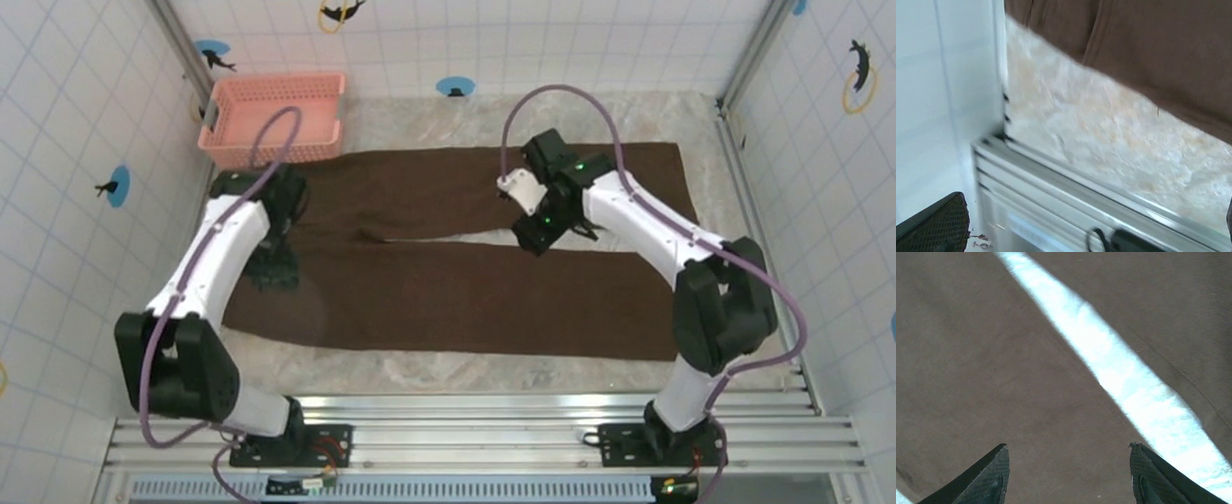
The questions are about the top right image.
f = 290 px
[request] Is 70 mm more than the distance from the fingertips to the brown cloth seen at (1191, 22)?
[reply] No
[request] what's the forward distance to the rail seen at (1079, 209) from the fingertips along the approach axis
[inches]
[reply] Approximately 7.0 in
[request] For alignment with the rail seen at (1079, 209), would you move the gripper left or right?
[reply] Left
